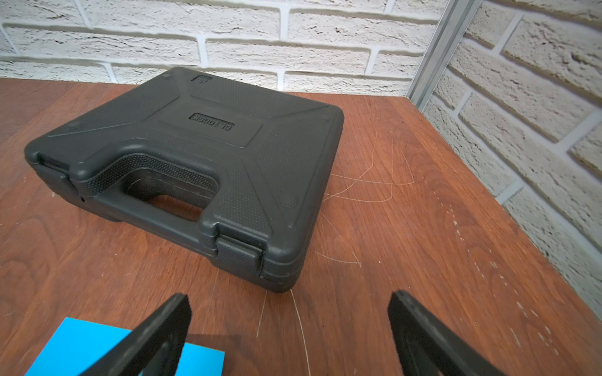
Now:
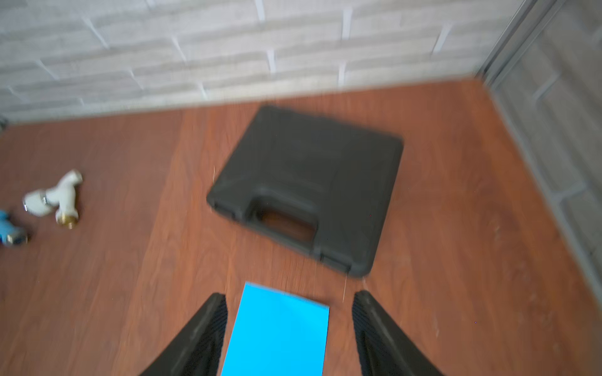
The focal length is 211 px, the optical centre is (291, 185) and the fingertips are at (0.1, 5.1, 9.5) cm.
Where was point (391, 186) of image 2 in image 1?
[331, 157]
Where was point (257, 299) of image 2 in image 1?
[76, 349]
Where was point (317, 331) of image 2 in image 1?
out of view
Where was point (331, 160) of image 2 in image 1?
[253, 118]
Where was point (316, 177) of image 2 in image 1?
[228, 133]
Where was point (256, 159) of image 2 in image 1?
[143, 112]
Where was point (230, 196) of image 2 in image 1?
[74, 148]
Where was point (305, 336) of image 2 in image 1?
out of view
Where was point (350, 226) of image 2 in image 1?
[270, 188]
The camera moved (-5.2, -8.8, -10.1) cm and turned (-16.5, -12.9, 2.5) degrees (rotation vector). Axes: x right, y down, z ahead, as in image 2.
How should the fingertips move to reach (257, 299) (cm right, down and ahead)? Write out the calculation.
In image 1: (76, 349)
Lens distortion: small
Without the rotation = (76, 349) rotated by (16.5, 12.9, -2.5) degrees = (181, 257)
Parallax in x = 181 - 257 = -76 px
Pixels from centre = 181 - 291 = -110 px
Depth = (focal length · move right - pixels from centre · move ahead) / parallax = (211 · (-5.2) - (-110) · (-10.1)) / (-76) = (-1097.2 - 1111) / (-76) = -2208.2 / (-76) = 29.1 cm
Right of the camera ≈ -4.7 cm
Down from the camera ≈ 14.7 cm
Offset = (right, down, depth) - fingertips = (-4.7, 14.7, 29.1) - (0.1, 5.1, 9.5) = (-4.8, 9.6, 19.6) cm
Between the fingers? no
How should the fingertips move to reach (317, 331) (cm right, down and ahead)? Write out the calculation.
In image 1: out of view, so can't triangulate
Depth ≈ 26.4 cm
Right of the camera ≈ 3.3 cm
Down from the camera ≈ 17.2 cm
Offset = (right, down, depth) - fingertips = (3.3, 17.2, 26.4) - (0.1, 5.1, 9.5) = (3.2, 12.1, 16.9) cm
Between the fingers? no
